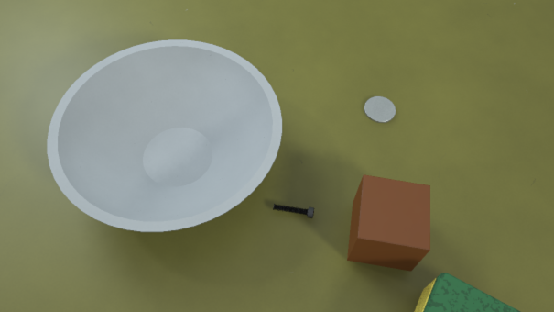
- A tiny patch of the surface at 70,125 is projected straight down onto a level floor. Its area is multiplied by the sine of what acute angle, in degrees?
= 36
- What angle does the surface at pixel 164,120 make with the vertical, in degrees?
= 52
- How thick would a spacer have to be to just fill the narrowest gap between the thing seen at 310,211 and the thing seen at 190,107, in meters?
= 0.024
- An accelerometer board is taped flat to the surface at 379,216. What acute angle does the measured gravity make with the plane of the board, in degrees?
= 90
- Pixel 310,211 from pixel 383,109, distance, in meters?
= 0.088
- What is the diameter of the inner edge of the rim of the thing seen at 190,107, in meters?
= 0.111
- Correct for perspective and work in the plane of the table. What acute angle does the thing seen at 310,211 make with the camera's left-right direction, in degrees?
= 10
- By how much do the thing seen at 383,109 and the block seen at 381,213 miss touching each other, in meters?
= 0.058
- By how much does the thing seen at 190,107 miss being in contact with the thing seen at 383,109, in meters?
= 0.069
